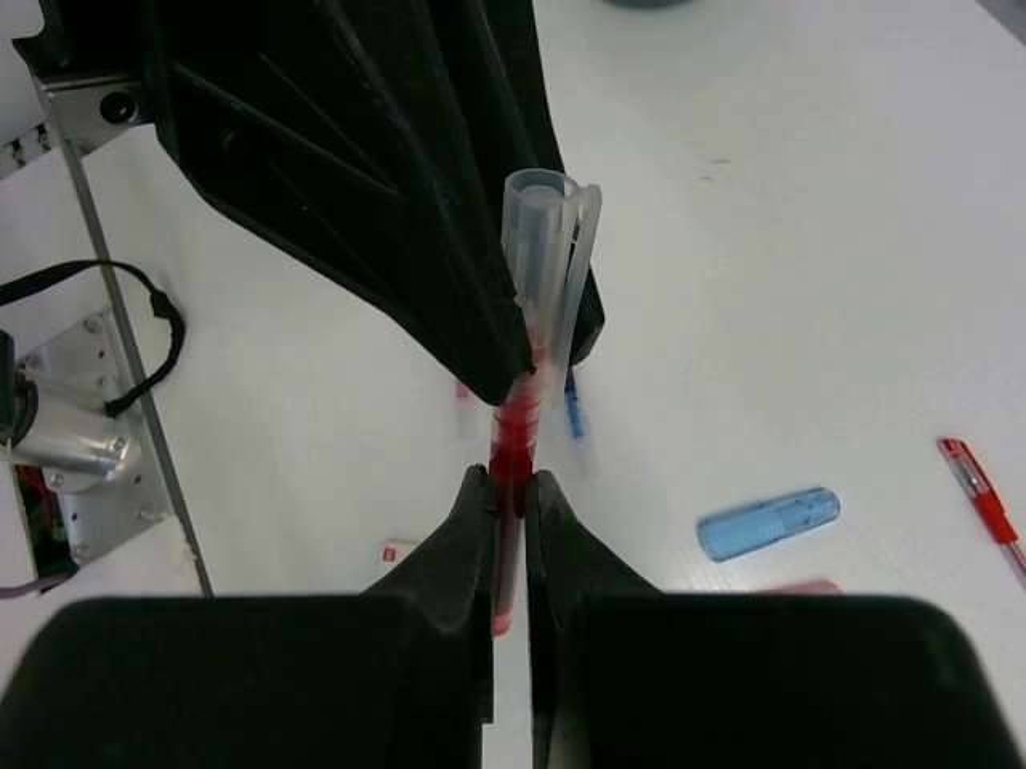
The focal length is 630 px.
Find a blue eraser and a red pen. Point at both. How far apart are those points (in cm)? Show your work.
Blue eraser: at (735, 532), depth ≈ 38.4 cm
Red pen: at (978, 487), depth ≈ 36.8 cm
Difference in the image plane ≈ 14.2 cm
Depth difference = 38.4 - 36.8 = 1.6 cm
Straight-line distance = √(difference in the image plane² + depth difference²) = √(14.2² + 1.6²) = 14.3 cm
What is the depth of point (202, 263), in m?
0.539
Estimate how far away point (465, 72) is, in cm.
10.3
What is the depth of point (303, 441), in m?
0.475
